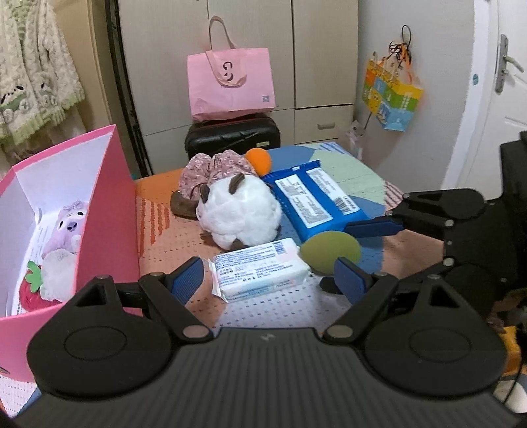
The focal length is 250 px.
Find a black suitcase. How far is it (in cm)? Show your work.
Pixel: (240, 134)
Endpoints: (184, 144), (278, 129)
Span in pixels = sqrt((278 - 184)^2 + (144 - 129)^2) = 95 px
True span: about 34.5 cm
Depth = focal length * true span / span in pixels = 250 * 34.5 / 95 = 90.8 cm
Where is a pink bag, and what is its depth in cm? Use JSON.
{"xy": [231, 82], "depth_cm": 81.7}
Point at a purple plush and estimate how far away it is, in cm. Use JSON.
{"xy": [68, 229], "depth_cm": 22.0}
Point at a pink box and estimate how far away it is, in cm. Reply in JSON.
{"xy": [86, 168], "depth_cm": 28.9}
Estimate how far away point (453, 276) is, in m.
0.120
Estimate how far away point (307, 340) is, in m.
0.056
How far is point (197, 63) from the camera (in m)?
0.781
